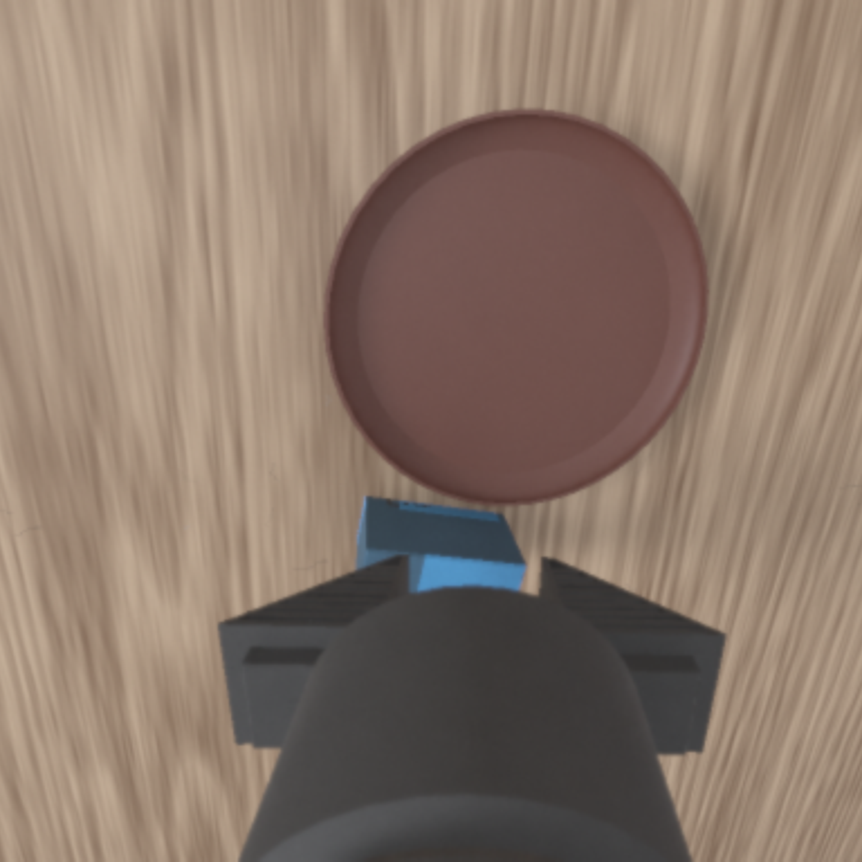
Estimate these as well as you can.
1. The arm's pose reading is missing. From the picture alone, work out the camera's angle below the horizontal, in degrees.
68
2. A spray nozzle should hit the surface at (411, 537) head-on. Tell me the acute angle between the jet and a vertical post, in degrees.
90
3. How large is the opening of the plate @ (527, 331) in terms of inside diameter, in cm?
12.9
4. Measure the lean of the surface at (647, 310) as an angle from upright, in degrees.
90
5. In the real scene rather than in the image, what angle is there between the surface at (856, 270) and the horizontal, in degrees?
0
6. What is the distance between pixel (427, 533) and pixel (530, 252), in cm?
10.1
